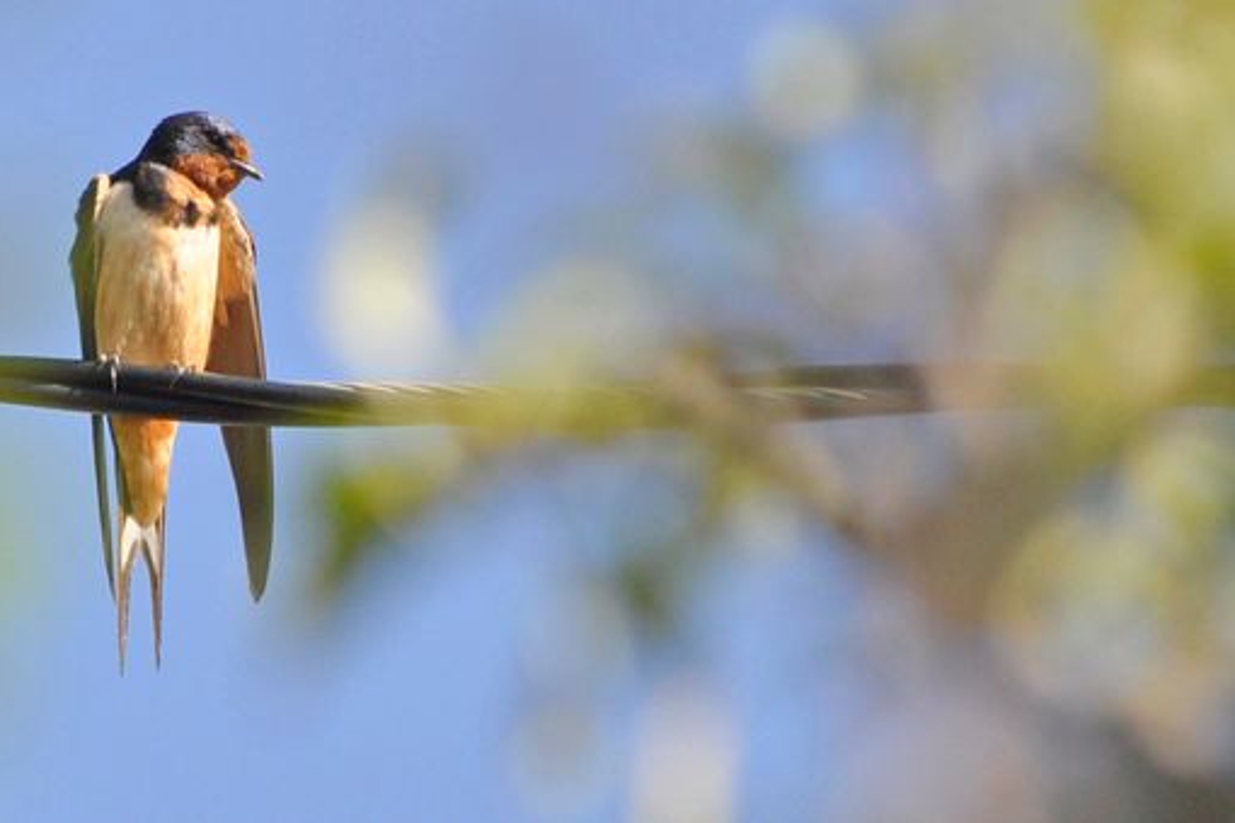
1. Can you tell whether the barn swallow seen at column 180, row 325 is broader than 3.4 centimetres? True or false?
true
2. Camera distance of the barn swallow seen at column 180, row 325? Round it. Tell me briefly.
120 centimetres from the camera.
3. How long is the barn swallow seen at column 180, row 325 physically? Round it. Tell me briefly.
Looks like 16 centimetres.
